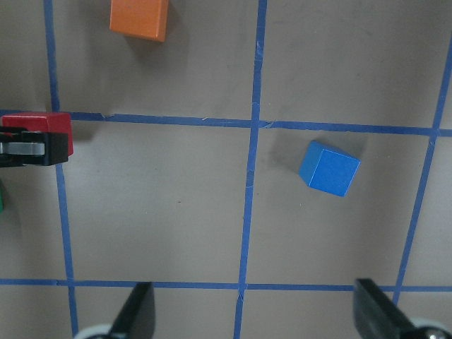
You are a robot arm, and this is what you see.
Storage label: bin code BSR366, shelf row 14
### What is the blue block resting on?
The blue block is resting on a grey surface marked with a grid of blue lines.

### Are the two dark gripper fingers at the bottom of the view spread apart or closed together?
Spread apart

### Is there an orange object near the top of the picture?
Yes, there is.

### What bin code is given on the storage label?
The bin code on the label is BSR366.

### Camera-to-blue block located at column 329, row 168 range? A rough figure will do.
38 centimeters.

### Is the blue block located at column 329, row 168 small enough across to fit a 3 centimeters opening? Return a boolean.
False

